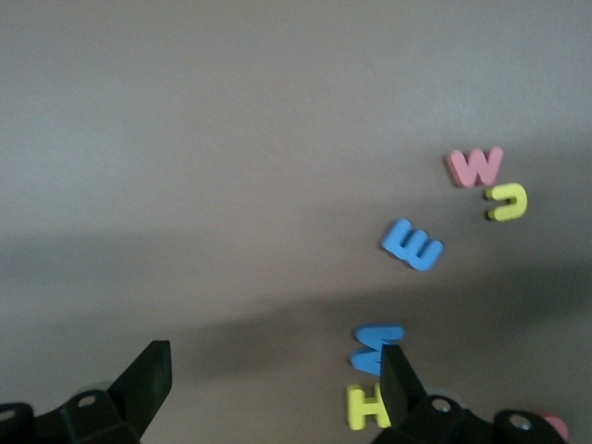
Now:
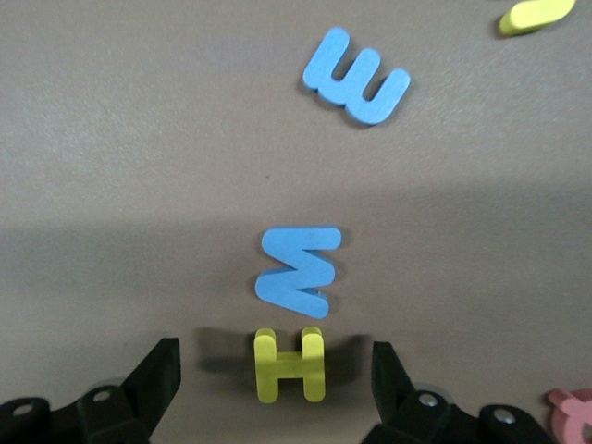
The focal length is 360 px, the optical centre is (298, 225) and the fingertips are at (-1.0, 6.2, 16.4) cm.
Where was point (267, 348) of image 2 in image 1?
[357, 396]
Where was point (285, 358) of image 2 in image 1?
[368, 402]
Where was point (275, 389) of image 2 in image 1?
[361, 421]
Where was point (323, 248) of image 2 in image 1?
[393, 338]
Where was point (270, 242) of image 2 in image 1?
[362, 335]
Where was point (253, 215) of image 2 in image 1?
[351, 318]
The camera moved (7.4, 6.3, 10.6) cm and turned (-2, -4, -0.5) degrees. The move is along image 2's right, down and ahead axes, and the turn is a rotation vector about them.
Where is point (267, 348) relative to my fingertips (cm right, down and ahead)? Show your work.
Same point in image 1: (357, 396)
Lens distortion: small
With the camera's turn undone = (357, 396) rotated by (2, 4, 0.5) degrees = (381, 384)
Parallax in x = 381 - 267 = 114 px
Pixels from centre = 381 - 298 = 83 px
Depth = (focal length × move right - pixels from centre × move ahead) / parallax = (360 × 7.4 - 83 × 10.6) / 114 = (2664 - 879.8) / 114 = 1784.2 / 114 = 15.7 cm
Right of the camera = (x - centre x) × depth / focal length = (267 - 298) × 15.7 / 360 = -1.4 cm
Down from the camera = (y - centre y) × depth / focal length = (348 - 225) × 15.7 / 360 = 5.4 cm
Offset = (right, down, depth) - fingertips = (-1.4, 5.4, 15.7) - (-1.0, 6.2, 16.4) = (-0.4, -0.8, -0.7) cm
Between the fingers? yes
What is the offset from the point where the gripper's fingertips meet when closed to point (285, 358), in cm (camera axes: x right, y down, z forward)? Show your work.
Same point in image 1: (368, 402)
Lens distortion: small
With the camera's turn undone = (368, 402) rotated by (2, 4, 0.5) degrees = (392, 390)
Parallax in x = 392 - 285 = 107 px
Pixels from centre = 392 - 298 = 94 px
Depth = (focal length × move right - pixels from centre × move ahead) / parallax = (360 × 7.4 - 94 × 10.6) / 107 = (2664 - 996.4) / 107 = 1667.6 / 107 = 15.6 cm
Right of the camera = (x - centre x) × depth / focal length = (285 - 298) × 15.6 / 360 = -0.6 cm
Down from the camera = (y - centre y) × depth / focal length = (358 - 225) × 15.6 / 360 = 5.8 cm
Offset = (right, down, depth) - fingertips = (-0.6, 5.8, 15.6) - (-1.0, 6.2, 16.4) = (0.4, -0.4, -0.8) cm
Between the fingers? yes
